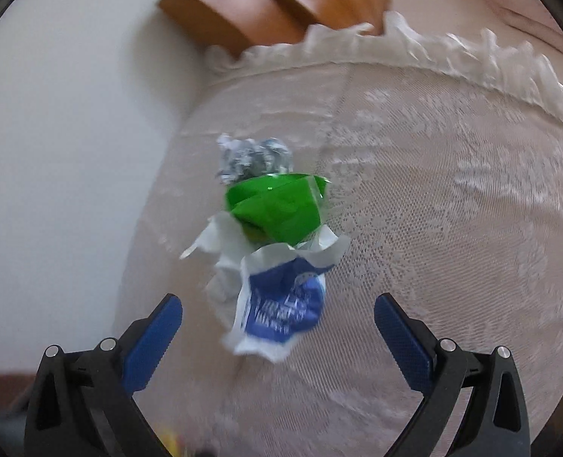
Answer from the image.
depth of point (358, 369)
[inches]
Maybe 5.2 inches.

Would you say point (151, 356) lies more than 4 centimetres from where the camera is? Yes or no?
Yes

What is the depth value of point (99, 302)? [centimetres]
That's 30.5 centimetres.

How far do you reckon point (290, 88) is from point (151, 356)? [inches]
That's roughly 10.8 inches.

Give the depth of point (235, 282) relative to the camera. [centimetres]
Roughly 13.2 centimetres.

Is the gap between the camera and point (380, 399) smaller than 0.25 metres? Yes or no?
Yes

